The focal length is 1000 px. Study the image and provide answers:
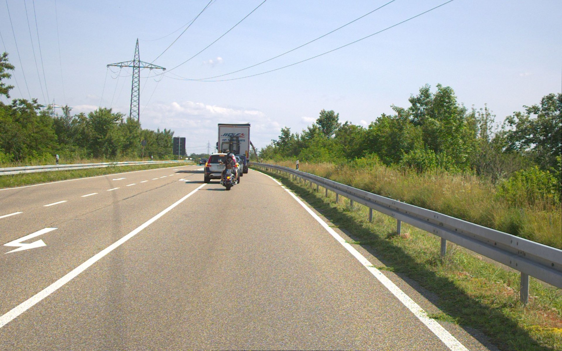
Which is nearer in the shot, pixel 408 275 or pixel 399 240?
pixel 408 275

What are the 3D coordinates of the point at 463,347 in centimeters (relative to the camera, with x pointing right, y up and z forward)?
(146, -139, 798)

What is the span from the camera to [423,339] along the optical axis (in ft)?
27.4

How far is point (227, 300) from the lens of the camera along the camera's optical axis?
34.2 feet

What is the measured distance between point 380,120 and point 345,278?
56.1 metres

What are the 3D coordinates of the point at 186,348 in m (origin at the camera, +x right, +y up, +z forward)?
(-0.72, -1.37, 7.81)

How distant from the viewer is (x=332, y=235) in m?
18.7

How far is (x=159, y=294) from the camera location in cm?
1081

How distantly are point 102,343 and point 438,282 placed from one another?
492 cm

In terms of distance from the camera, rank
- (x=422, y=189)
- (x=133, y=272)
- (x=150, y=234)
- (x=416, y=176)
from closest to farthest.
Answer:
1. (x=133, y=272)
2. (x=150, y=234)
3. (x=422, y=189)
4. (x=416, y=176)

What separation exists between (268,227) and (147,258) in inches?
255

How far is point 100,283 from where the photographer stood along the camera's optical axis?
1164 centimetres

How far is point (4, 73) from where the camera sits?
6807 cm

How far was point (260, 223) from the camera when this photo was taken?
21277 mm

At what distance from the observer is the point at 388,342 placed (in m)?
8.15

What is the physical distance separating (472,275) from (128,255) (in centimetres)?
527

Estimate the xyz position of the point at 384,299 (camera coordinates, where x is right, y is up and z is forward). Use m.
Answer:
(1.11, -1.33, 10.50)

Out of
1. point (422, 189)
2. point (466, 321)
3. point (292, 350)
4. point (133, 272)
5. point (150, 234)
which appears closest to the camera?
point (292, 350)

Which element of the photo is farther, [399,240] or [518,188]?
[518,188]

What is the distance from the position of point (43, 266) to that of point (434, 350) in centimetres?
689

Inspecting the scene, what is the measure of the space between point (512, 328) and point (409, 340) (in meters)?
0.95

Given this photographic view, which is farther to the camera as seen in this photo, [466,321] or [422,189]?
[422,189]

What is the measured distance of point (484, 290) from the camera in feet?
35.3
